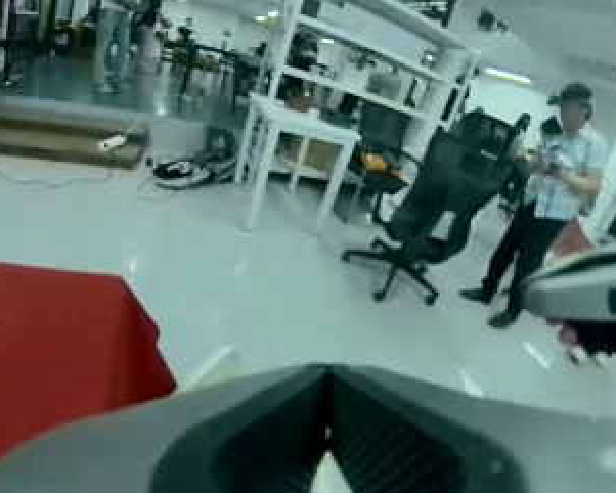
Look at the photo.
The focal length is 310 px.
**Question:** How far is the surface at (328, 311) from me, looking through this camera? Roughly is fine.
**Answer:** About 5 ft.

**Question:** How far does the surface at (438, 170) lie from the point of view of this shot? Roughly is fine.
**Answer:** About 4 ft.

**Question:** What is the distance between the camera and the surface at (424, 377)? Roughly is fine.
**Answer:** About 4 ft.

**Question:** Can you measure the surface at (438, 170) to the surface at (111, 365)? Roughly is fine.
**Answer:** About 5 ft.

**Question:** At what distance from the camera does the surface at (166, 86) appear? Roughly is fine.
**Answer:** About 12 ft.

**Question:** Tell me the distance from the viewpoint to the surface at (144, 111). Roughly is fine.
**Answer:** About 8 ft.

